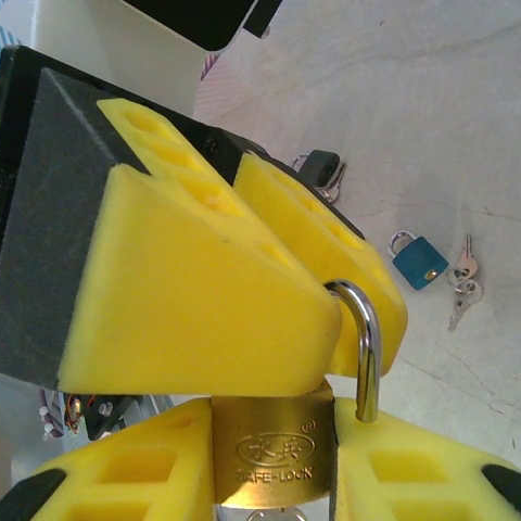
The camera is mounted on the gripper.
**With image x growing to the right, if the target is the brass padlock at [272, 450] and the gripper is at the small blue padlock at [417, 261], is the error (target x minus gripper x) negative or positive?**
negative

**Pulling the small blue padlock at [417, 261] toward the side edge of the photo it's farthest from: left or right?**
left

